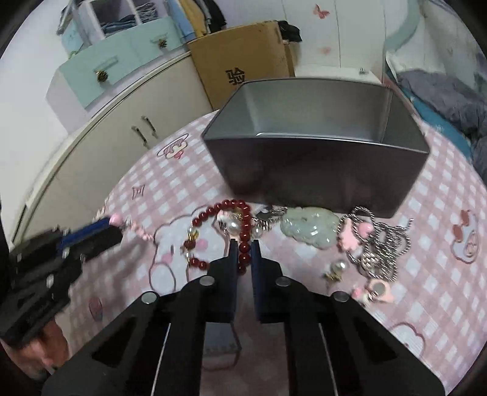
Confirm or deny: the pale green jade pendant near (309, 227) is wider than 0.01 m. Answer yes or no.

Yes

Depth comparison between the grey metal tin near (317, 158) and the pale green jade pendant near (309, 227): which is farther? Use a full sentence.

Measured from the camera, the farther of the grey metal tin near (317, 158) and the pale green jade pendant near (309, 227) is the pale green jade pendant.

